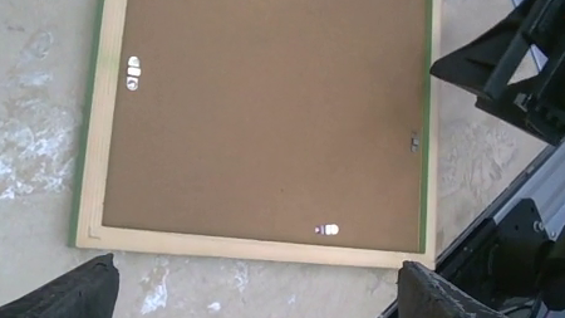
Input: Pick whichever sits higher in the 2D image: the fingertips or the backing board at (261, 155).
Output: the backing board at (261, 155)
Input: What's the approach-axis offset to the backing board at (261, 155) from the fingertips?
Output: 22.7 cm
